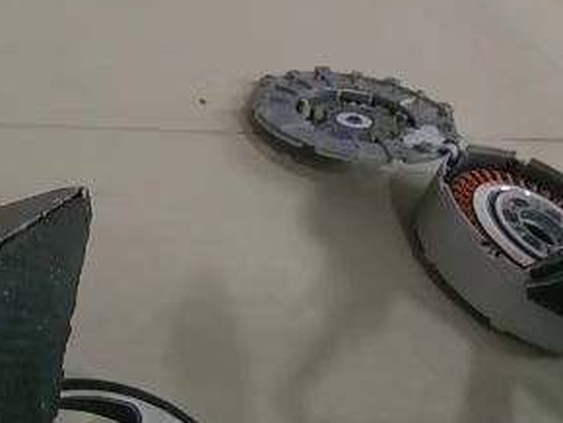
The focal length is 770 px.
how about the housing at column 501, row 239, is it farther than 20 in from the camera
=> No
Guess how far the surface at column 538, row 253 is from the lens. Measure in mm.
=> Roughly 287 mm
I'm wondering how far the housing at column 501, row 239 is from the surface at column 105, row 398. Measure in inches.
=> Roughly 6.3 in
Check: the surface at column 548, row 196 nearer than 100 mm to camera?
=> No
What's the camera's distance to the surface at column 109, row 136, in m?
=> Roughly 0.271 m
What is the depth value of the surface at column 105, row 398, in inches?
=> Roughly 7.1 in
